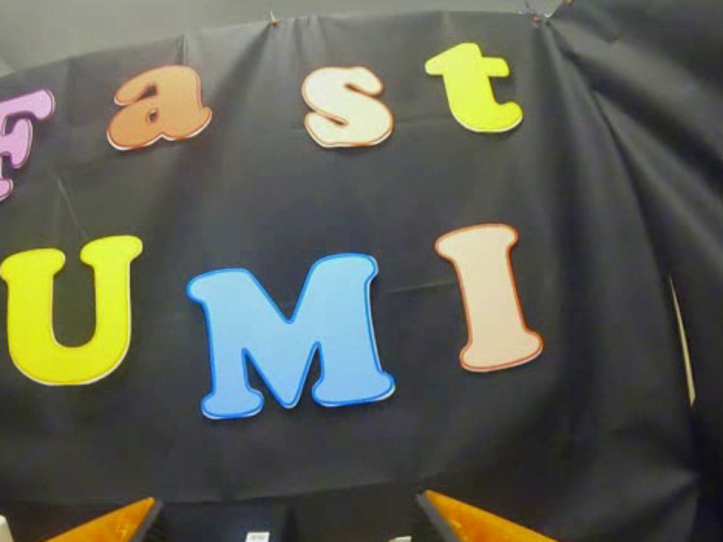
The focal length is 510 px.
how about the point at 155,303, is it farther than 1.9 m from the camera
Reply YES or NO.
NO
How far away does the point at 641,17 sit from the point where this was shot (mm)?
~866 mm
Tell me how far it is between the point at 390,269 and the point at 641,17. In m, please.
~0.906 m
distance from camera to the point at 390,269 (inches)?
~35.2 in
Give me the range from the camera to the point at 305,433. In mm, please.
~792 mm
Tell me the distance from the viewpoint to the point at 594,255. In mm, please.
~928 mm
